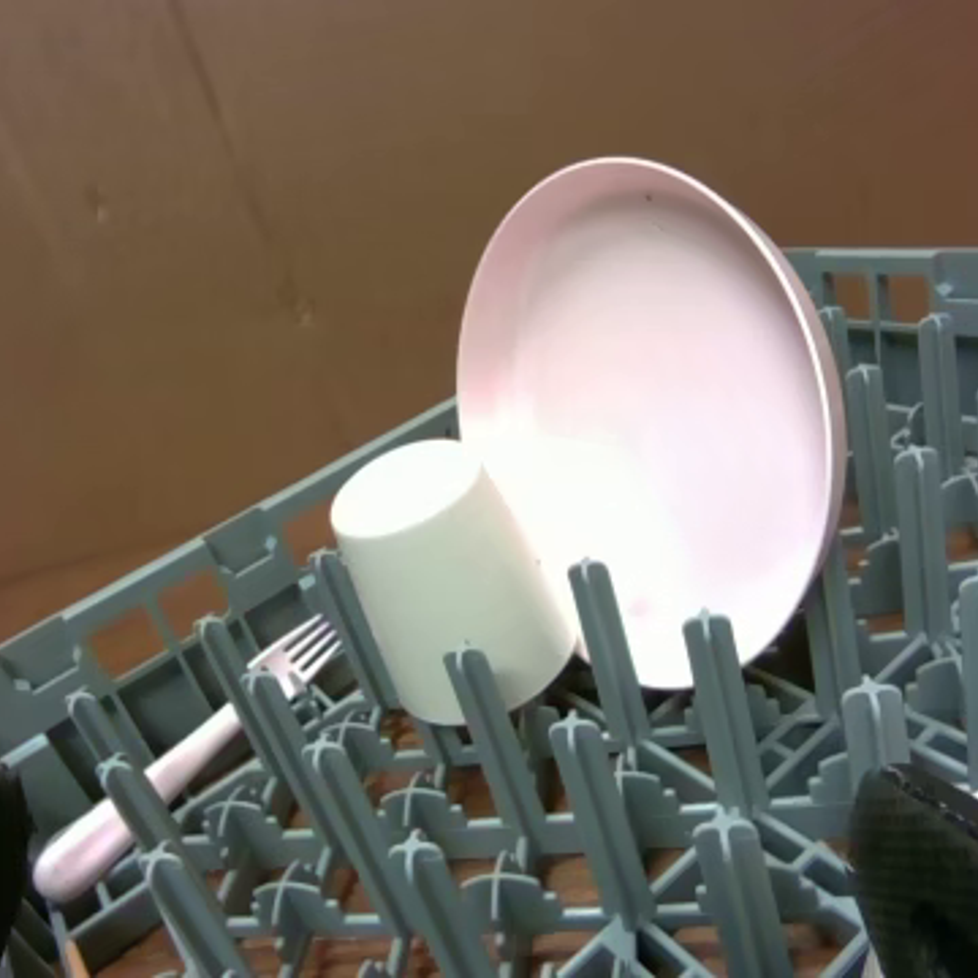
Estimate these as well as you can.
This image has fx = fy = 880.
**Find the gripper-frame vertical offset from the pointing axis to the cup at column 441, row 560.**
down: 2.9 inches

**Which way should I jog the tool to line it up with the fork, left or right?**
left

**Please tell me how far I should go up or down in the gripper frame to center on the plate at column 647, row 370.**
down: 1.0 inches

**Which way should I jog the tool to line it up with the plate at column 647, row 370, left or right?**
right

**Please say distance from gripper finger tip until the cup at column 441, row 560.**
7.9 inches

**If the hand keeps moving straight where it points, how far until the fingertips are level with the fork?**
7.1 inches

